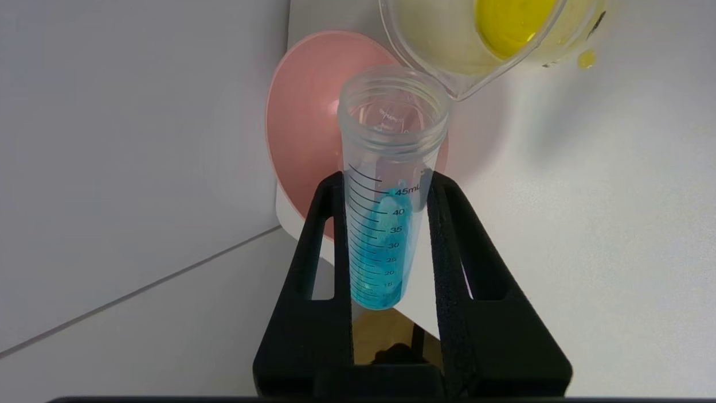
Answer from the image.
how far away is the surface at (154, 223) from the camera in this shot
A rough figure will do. 32 cm, roughly.
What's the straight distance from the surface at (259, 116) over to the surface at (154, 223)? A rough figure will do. 14 cm or so.
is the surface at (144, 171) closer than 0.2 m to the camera nope
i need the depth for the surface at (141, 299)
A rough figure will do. Estimated at 35 cm.
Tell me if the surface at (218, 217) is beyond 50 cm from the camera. nope
